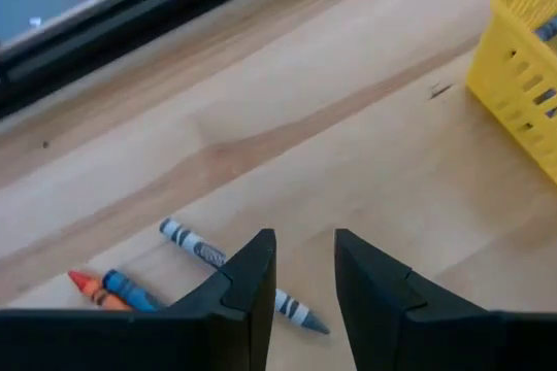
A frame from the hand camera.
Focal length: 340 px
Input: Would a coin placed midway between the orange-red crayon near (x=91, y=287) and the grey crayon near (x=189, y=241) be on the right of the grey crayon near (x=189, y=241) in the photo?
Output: No.
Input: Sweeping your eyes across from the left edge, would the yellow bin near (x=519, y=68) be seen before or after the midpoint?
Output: After.
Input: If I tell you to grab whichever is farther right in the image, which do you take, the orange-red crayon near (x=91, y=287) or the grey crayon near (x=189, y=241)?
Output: The grey crayon.
